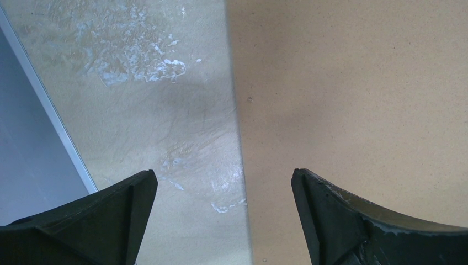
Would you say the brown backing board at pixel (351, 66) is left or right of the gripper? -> right
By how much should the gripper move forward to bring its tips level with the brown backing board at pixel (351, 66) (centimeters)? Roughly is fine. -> approx. 10 centimeters
